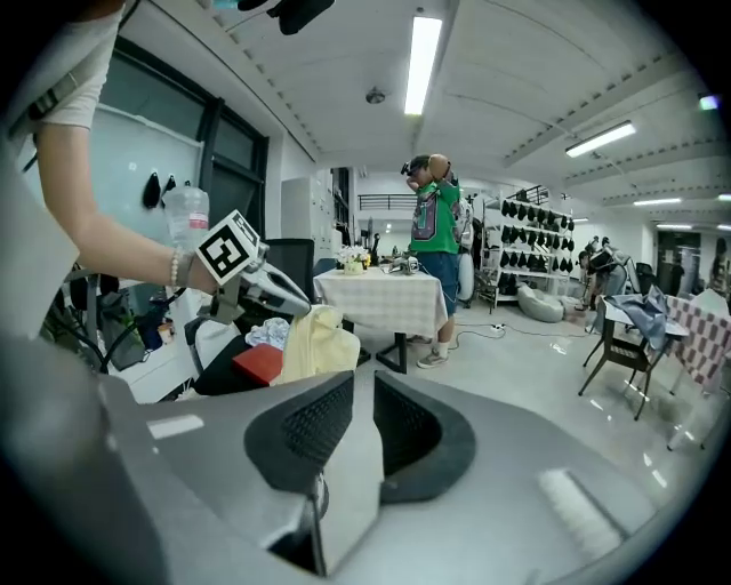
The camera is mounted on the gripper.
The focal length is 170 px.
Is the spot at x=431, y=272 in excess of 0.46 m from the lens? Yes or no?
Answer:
yes
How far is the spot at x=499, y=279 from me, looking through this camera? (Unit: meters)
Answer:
2.475
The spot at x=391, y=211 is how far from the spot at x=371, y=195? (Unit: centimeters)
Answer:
76.3
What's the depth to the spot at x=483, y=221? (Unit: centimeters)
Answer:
275.7
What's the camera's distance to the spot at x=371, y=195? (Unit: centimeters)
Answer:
486.5
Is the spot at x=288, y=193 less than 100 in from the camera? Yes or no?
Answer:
yes
